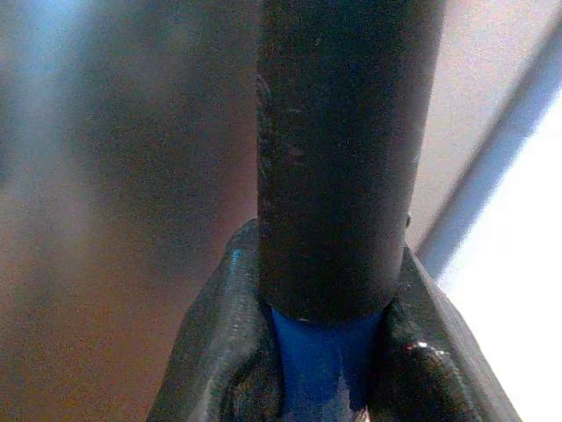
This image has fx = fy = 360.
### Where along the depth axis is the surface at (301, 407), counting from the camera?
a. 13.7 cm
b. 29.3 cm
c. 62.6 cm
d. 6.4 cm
d.

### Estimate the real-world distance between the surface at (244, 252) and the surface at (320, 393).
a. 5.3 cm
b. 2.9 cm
b.

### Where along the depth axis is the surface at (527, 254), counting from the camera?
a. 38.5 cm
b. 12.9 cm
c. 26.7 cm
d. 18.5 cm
a.

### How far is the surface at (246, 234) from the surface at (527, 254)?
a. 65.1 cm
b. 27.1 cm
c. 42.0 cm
c.

